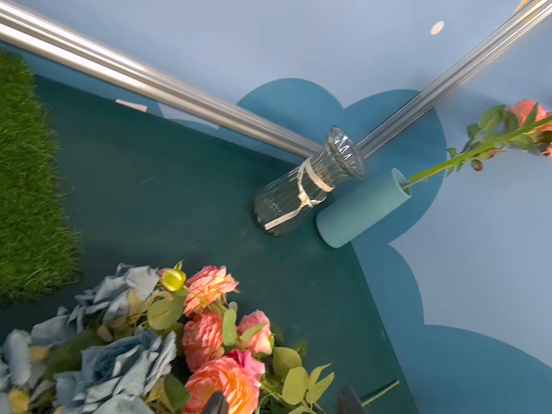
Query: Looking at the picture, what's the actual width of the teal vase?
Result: about 9.2 cm
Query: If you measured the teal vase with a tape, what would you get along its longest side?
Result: about 22.1 cm
